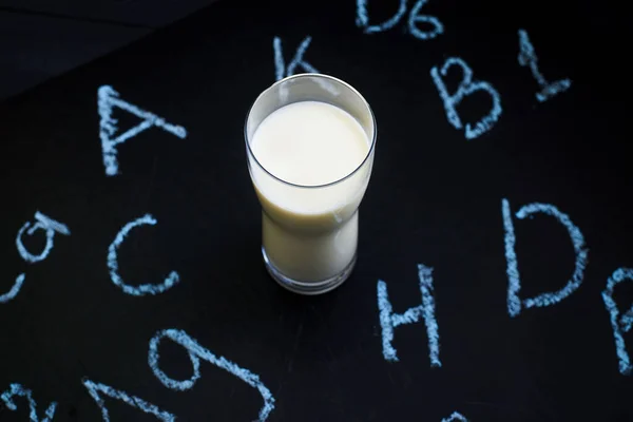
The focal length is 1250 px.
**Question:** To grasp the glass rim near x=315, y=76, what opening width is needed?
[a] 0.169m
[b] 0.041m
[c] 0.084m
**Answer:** [c] 0.084m

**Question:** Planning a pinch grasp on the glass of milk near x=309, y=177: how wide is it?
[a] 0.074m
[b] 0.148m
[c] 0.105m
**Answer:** [a] 0.074m

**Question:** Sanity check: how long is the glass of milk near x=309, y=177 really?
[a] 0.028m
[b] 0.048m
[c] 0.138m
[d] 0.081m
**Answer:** [c] 0.138m

